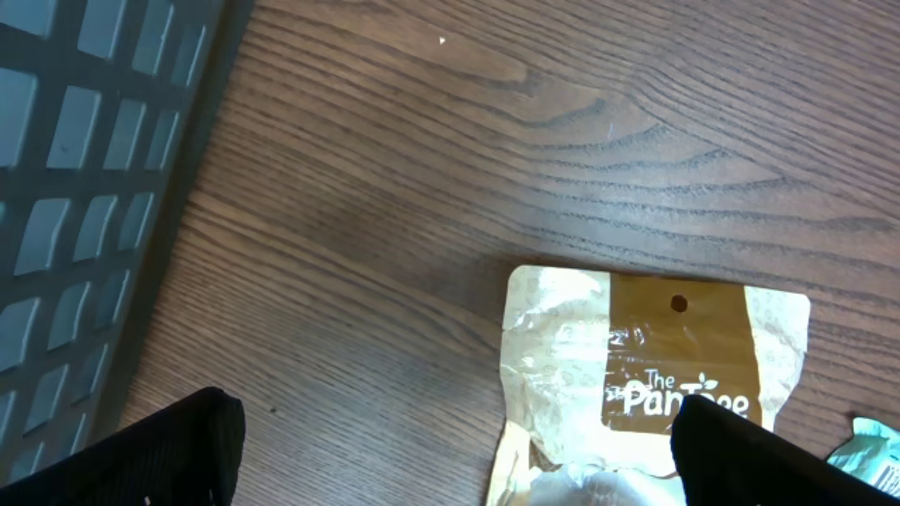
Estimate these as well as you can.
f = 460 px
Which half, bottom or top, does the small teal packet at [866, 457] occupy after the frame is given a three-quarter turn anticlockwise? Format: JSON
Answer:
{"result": "bottom"}
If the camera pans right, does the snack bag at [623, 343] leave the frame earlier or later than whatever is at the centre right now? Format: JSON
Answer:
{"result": "later"}
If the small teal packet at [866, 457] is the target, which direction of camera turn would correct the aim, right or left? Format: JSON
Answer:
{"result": "right"}
